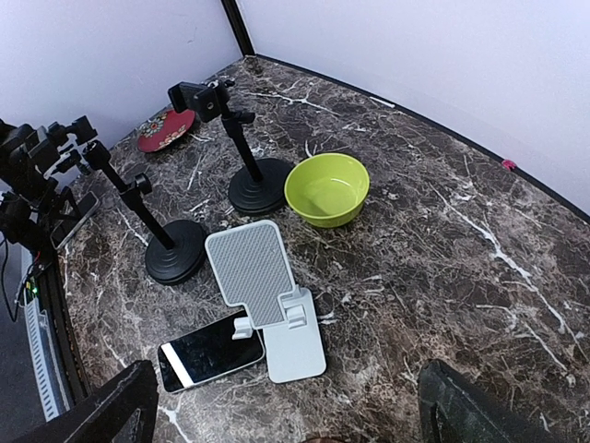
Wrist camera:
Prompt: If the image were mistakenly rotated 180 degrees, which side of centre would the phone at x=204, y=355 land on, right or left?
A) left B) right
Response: B

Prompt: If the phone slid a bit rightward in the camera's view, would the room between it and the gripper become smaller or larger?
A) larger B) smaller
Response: B

